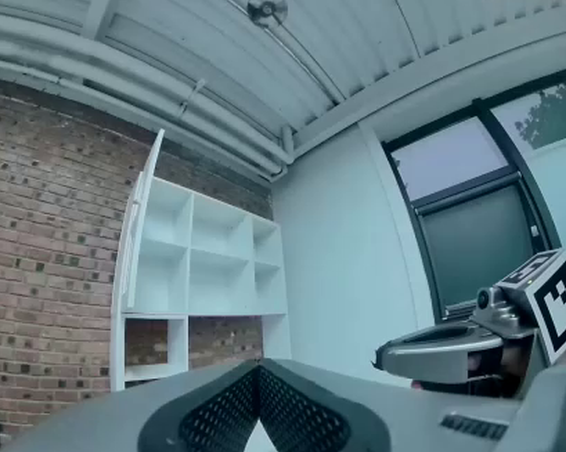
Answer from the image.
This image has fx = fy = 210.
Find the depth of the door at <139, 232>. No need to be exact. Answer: 51 cm
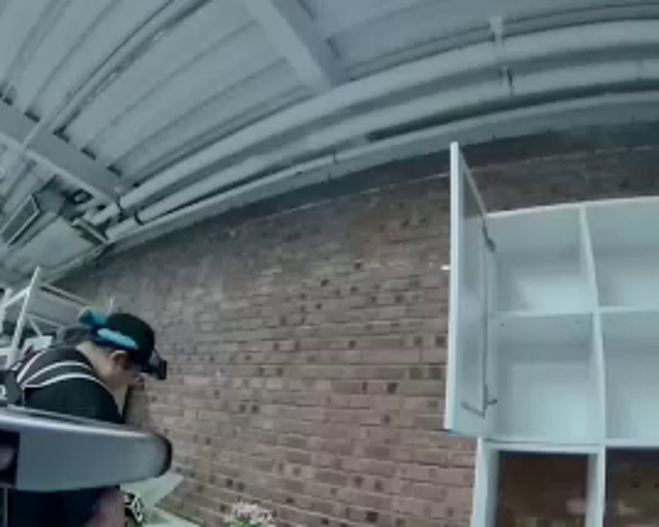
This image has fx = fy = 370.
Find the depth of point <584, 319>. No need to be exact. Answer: 81 cm
